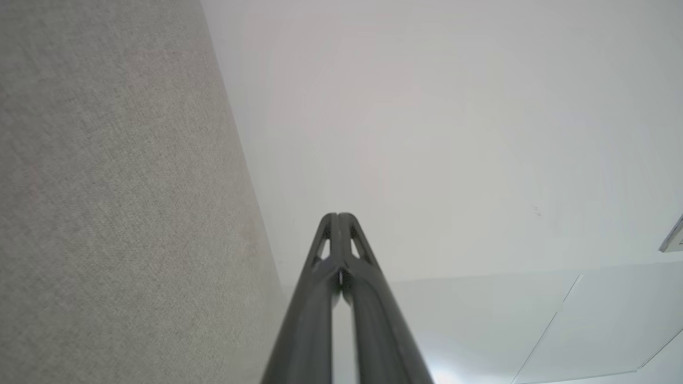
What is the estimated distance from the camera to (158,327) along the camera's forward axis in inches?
7.72

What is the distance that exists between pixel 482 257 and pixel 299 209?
459 mm

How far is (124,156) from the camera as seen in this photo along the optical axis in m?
0.180

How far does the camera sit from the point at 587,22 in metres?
0.448

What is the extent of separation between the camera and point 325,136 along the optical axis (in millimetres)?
558

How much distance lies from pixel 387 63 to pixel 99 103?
434 millimetres

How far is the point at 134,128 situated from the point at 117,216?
0.062 m

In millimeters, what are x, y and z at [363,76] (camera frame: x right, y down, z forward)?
(40, -205, 503)

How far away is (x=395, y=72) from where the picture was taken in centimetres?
50.1

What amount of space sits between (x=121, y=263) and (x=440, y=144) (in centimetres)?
53.1

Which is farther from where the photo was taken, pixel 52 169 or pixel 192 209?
pixel 192 209

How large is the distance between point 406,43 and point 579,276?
0.741m

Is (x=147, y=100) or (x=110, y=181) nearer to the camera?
(x=110, y=181)

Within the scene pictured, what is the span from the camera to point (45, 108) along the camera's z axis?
0.436ft

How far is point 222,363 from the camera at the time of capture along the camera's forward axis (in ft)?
0.926

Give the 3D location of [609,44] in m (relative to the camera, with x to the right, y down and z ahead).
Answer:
(0.454, -0.251, 0.459)

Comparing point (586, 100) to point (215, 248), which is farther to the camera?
point (586, 100)

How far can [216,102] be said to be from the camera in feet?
1.090

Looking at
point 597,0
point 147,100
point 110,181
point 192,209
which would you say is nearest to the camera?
point 110,181

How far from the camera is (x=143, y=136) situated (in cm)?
20.0

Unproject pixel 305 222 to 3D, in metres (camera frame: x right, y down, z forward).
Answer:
(-0.084, 0.072, 0.662)

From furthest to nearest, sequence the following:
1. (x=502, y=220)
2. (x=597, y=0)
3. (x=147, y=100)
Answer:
(x=502, y=220) > (x=597, y=0) > (x=147, y=100)

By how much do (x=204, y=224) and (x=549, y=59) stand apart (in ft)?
1.937
